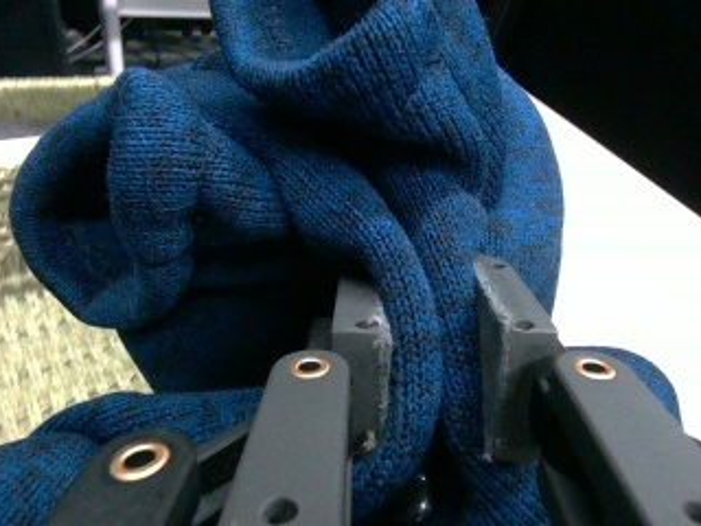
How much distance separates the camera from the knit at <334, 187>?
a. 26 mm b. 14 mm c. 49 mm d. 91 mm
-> d. 91 mm
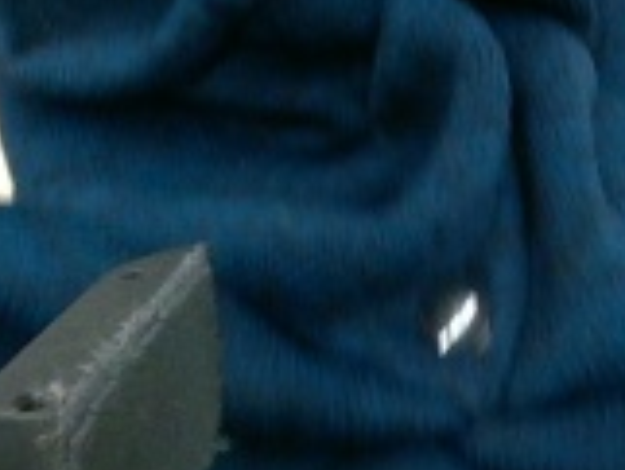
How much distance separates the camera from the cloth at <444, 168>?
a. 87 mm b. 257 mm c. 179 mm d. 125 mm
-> c. 179 mm
